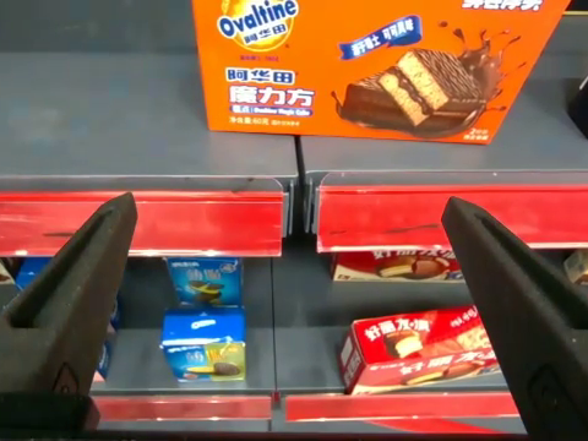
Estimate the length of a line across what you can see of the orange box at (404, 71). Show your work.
Physical size ≈ 16.9 cm
Edges: (202, 71), (528, 71)
Size in pixels = 528 − 202 = 326 px
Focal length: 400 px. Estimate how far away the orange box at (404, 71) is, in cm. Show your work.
Distance from the camera = focal length × physical size ÷ size in pixels = 400 × 16.9 ÷ 326 = 20.7 cm
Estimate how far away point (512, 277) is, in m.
0.090
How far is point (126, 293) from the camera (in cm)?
62.0
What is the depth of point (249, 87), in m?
0.224
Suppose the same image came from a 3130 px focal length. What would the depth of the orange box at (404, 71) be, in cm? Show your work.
Distance from the camera = focal length × physical size ÷ size in pixels = 3130 × 16.9 ÷ 326 = 162.3 cm
